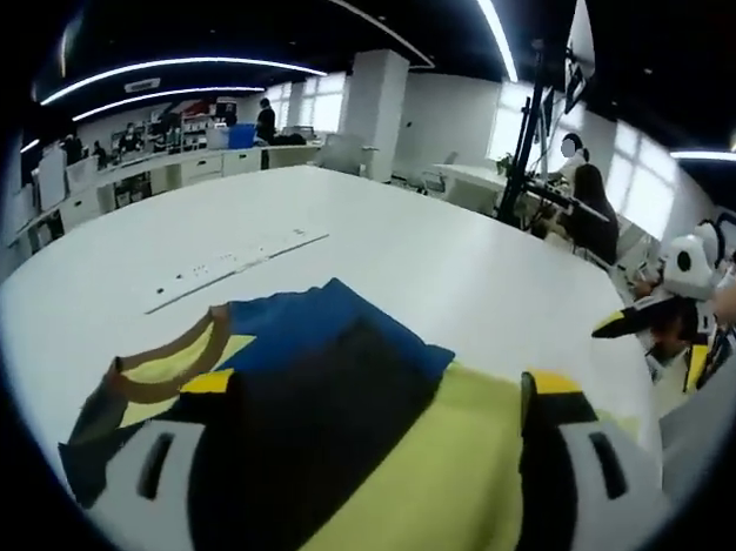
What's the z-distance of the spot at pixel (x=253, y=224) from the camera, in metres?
0.387 metres

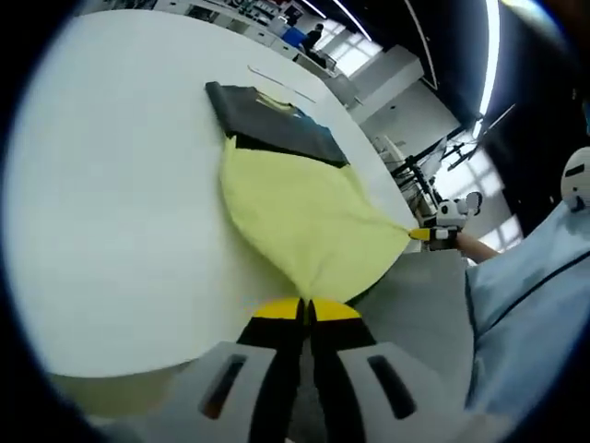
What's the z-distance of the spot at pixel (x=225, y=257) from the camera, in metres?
0.164 metres

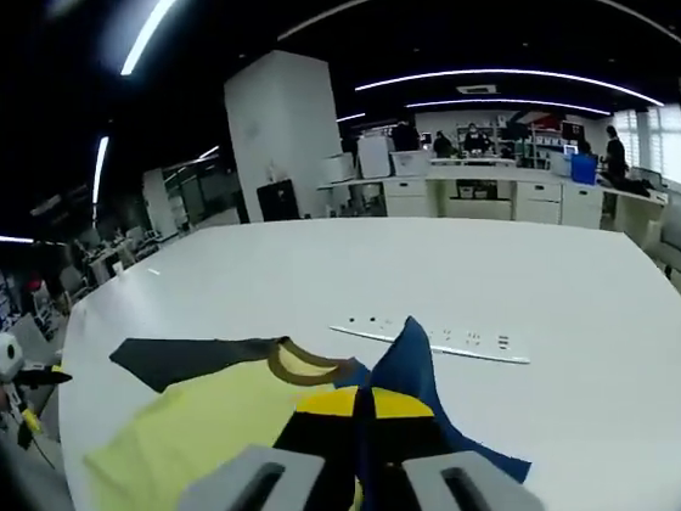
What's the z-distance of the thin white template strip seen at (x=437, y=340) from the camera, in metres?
0.314 metres

